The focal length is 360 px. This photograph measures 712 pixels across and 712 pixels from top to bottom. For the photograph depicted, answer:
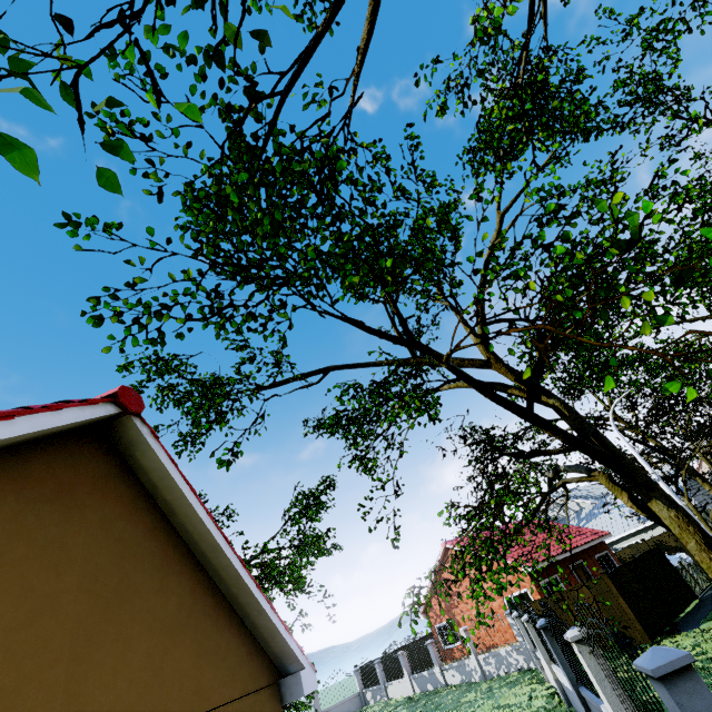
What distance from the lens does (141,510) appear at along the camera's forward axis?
11.6ft

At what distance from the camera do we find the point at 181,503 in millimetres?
3801

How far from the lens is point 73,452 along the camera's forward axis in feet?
10.1

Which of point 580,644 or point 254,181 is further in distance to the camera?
point 580,644

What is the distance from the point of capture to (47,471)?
2.78 metres

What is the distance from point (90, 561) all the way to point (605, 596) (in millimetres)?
19671

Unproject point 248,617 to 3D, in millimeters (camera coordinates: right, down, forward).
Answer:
(-1292, 3154, 4285)

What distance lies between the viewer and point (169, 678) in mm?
3021

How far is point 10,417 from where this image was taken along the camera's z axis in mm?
2375

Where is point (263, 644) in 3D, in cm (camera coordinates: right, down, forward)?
(-115, 358, 441)

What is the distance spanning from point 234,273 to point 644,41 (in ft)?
44.3

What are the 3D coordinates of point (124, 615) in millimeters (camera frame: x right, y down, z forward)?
(-1872, 2096, 2873)

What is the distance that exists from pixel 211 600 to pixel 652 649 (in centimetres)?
472

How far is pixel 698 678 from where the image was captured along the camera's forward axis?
3443 mm

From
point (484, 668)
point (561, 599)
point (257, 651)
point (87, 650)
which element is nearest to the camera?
point (87, 650)

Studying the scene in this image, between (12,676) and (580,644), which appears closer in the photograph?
(12,676)

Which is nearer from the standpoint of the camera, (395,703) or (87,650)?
(87,650)

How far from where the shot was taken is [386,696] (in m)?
24.9

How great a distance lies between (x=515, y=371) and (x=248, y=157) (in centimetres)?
783

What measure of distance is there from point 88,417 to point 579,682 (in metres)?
11.8

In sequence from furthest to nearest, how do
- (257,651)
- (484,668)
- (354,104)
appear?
(484,668)
(354,104)
(257,651)

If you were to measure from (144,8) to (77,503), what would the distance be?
3343 millimetres

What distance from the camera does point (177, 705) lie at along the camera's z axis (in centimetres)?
298
